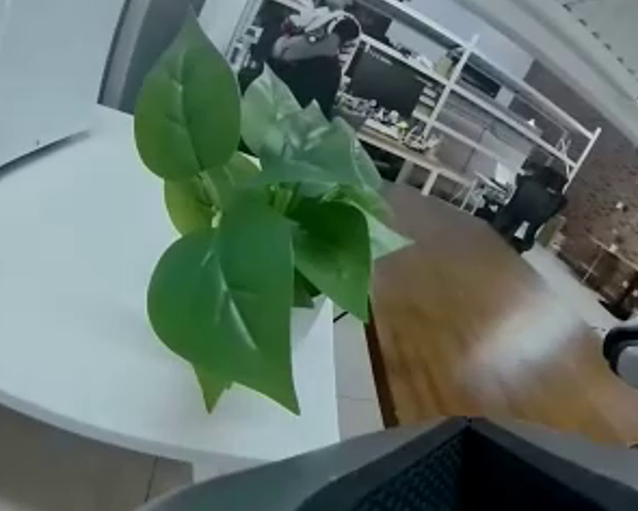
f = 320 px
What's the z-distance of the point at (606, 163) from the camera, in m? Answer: 3.861 m
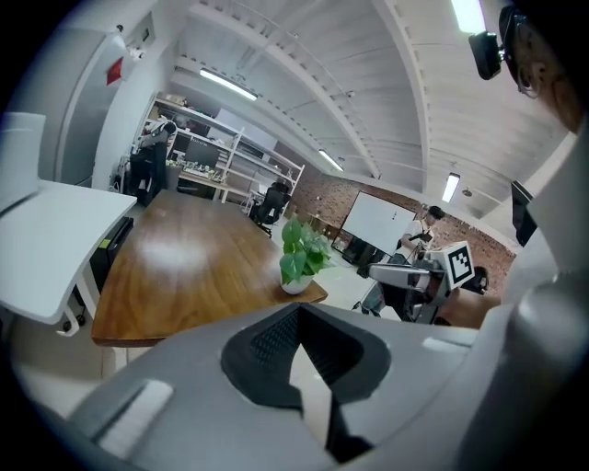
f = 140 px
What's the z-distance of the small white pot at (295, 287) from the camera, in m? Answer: 0.384 m
